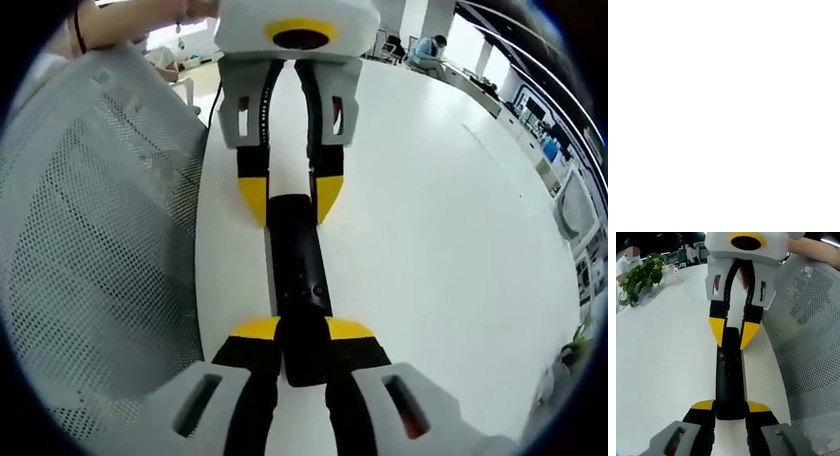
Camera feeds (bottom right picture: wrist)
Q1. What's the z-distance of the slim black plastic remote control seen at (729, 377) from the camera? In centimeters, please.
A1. 13.6

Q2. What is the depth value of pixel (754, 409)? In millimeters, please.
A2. 79

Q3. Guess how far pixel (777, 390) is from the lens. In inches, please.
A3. 5.0

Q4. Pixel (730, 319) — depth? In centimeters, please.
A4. 22.2

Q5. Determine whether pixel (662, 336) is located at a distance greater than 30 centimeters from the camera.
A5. no

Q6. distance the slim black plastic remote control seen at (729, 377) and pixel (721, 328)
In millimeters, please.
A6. 70

